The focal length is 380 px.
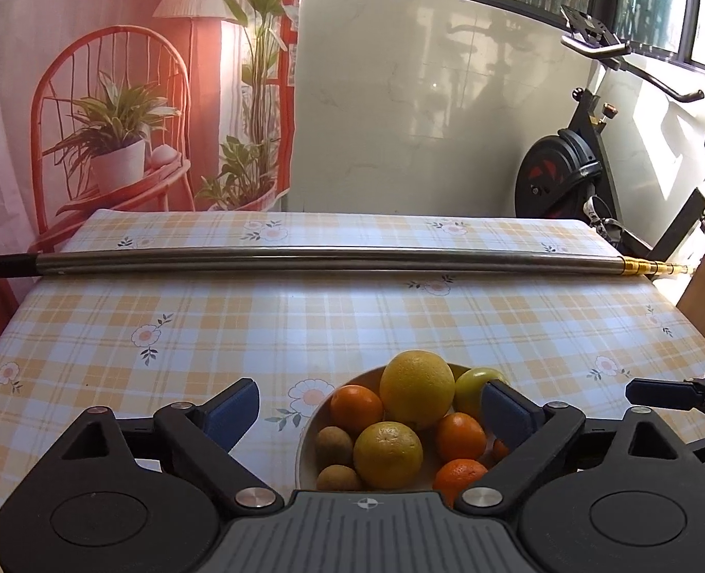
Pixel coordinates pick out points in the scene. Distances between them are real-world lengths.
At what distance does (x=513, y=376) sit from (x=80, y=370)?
408mm

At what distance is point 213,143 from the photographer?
2.962ft

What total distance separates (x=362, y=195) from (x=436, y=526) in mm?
1558

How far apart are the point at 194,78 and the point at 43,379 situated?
2.430ft

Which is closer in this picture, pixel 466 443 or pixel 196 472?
pixel 196 472

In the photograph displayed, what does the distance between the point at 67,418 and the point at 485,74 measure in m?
1.64

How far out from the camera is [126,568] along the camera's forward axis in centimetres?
3.8

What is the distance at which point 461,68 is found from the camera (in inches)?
51.17

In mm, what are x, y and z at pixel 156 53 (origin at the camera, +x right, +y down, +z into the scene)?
(-407, -479, 610)

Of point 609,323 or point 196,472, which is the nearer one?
point 196,472

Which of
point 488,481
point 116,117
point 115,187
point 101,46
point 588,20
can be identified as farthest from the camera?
point 588,20

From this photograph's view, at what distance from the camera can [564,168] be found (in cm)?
116.1

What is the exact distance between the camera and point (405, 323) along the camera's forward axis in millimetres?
386

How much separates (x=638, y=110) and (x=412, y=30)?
2.983 ft

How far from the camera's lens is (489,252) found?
1.518 feet

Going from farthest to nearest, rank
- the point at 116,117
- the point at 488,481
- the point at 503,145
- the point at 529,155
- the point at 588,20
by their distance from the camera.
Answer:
the point at 503,145 → the point at 529,155 → the point at 588,20 → the point at 116,117 → the point at 488,481

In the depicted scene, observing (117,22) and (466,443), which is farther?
(117,22)

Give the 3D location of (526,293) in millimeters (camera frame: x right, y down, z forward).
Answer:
(215, 8, 444)

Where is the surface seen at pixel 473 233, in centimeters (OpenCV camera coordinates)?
(18.3, -8.0, 56.3)

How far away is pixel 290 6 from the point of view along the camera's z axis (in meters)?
0.94

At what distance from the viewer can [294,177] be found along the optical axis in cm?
145.7

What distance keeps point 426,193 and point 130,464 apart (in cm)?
163.4

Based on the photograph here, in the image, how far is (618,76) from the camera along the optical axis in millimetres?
1092
